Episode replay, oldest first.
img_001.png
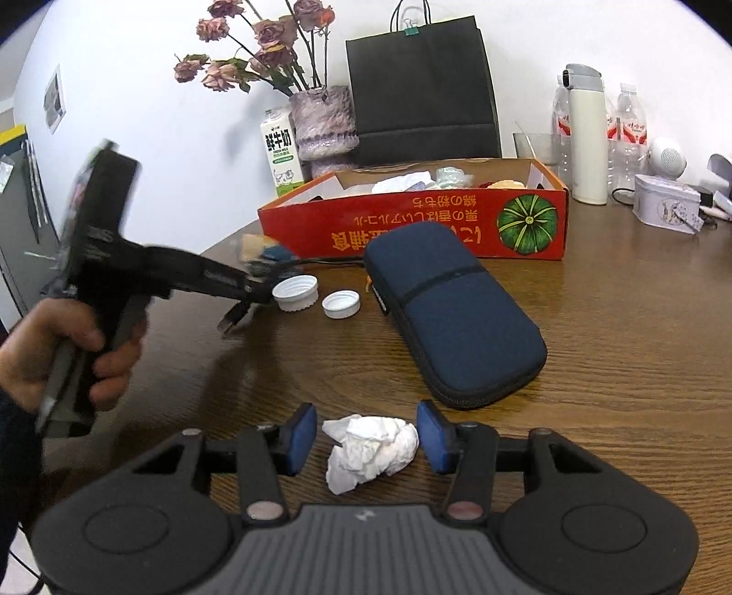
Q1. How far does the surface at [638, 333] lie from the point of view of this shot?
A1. Close to 0.184 m.

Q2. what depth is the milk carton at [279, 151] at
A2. Approximately 0.641 m.

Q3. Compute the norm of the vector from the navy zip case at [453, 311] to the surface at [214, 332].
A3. Estimated: 0.214 m.

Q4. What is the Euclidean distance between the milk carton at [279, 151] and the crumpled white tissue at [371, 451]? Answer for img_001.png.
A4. It's about 0.690 m.

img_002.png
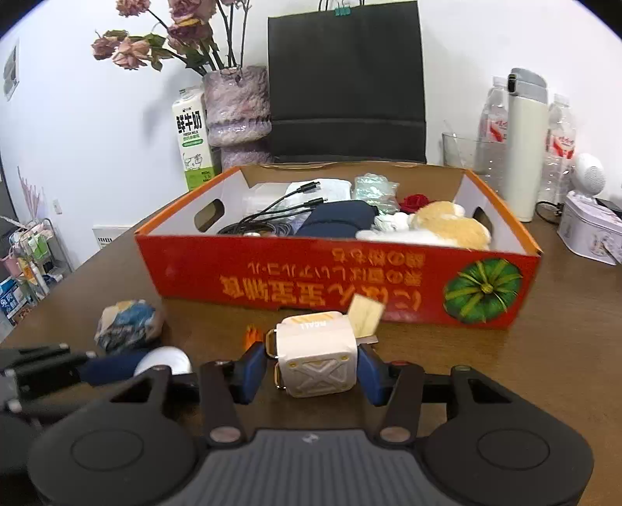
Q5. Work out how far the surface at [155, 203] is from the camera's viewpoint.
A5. That's 0.769 m.

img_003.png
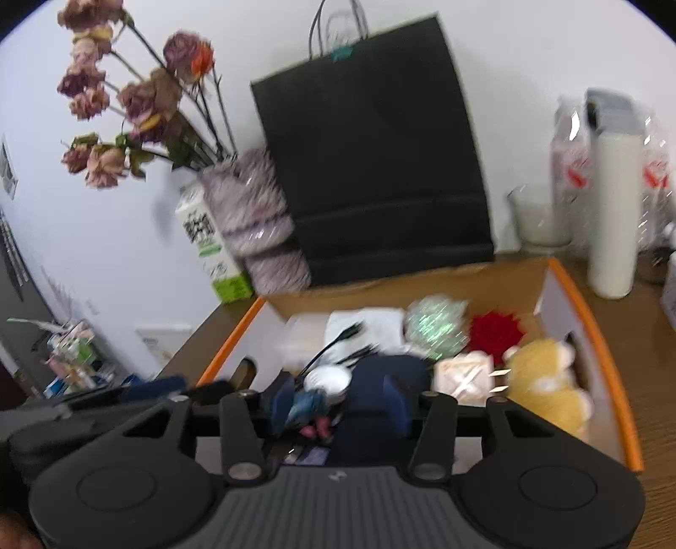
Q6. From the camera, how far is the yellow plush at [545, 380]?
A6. I'd say 0.173 m.

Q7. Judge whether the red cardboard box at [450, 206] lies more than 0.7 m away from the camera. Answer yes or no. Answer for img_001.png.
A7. No

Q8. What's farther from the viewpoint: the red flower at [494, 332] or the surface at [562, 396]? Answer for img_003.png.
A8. The red flower at [494, 332] sits farther back.

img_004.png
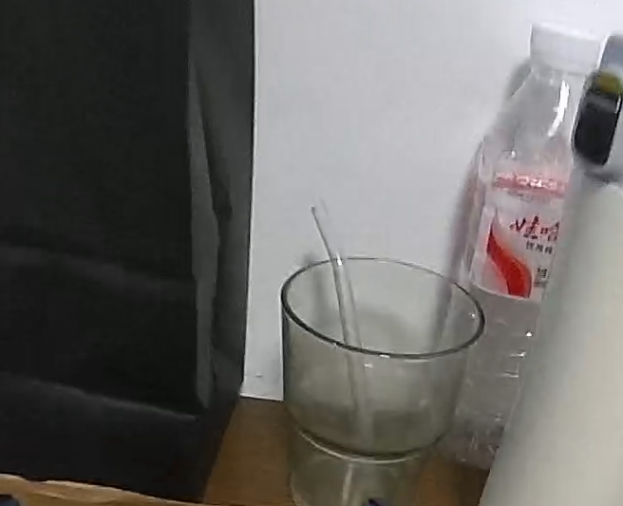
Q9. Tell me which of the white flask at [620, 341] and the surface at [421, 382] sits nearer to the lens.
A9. It's the white flask at [620, 341].

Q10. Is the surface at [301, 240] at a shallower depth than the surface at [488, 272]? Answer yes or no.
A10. No

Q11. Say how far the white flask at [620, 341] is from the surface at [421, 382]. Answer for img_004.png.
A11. Roughly 0.080 m in a straight line.

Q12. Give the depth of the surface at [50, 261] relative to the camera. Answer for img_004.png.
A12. It's roughly 0.265 m from the lens.

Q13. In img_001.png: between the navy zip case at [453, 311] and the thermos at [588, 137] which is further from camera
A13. The thermos is farther.

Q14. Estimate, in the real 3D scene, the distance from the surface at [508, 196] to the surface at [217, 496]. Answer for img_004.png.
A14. About 0.196 m apart.

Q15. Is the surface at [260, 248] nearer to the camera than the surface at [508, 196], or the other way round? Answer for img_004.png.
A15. the surface at [508, 196]

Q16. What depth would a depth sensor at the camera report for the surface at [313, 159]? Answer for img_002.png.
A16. About 0.447 m from the camera.

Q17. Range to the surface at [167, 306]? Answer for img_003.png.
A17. About 0.865 m from the camera.

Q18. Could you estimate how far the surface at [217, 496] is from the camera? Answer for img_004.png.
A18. I'd estimate 0.325 m.

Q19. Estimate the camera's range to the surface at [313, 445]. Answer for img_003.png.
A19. The surface at [313, 445] sits about 0.236 m away.

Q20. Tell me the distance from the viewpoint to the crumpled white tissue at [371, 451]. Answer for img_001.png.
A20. About 0.137 m.

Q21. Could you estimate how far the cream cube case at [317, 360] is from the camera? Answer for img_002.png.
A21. About 0.145 m.

